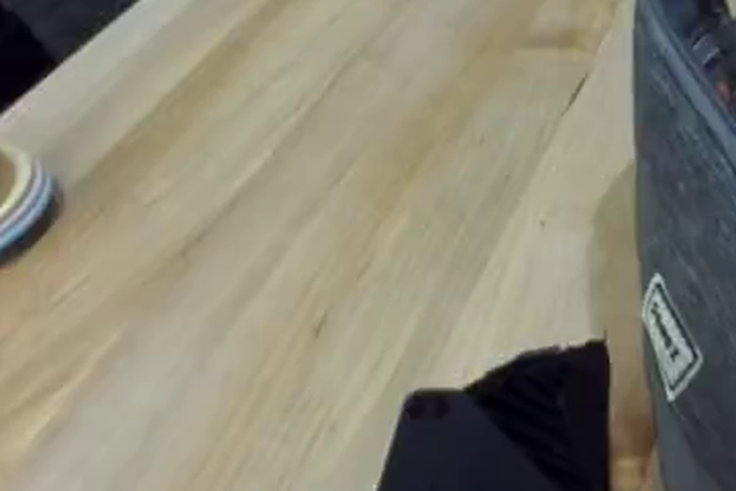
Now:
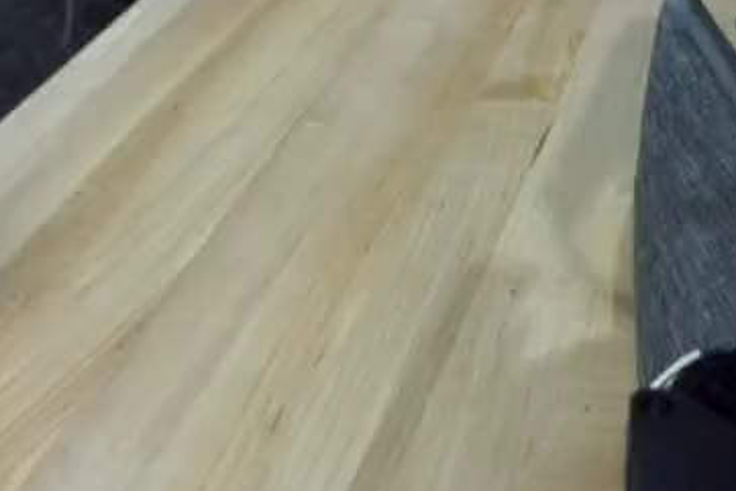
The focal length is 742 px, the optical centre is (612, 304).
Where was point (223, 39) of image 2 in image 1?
out of view
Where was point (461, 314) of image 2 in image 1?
[494, 240]
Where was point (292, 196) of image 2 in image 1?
[343, 128]
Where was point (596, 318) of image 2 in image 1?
[619, 250]
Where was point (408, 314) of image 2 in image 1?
[445, 238]
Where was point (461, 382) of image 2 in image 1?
[491, 300]
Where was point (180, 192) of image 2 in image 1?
[241, 120]
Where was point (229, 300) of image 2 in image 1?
[282, 218]
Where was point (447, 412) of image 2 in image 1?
[476, 325]
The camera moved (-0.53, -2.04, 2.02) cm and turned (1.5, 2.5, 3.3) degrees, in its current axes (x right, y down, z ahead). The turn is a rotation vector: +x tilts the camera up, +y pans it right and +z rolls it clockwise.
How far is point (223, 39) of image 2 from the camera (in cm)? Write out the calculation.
Same point in image 1: out of view, so can't triangulate
Depth: about 45.8 cm
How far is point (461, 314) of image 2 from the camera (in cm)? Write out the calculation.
Same point in image 1: (494, 240)
Lens distortion: small
Without the rotation = (494, 240) rotated by (-1.5, -2.5, -3.3) degrees = (458, 267)
Shift in y = 267 - 314 = -47 px
Pixels from centre = 267 - 304 = -37 px
Depth = (focal length * move down - pixels from centre * move ahead) / shift = (742 * (-2.04) - (-37) * 2.02) / (-47) = (-1513.68 - (-74.74)) / (-47) = -1438.94 / (-47) = 30.6 cm
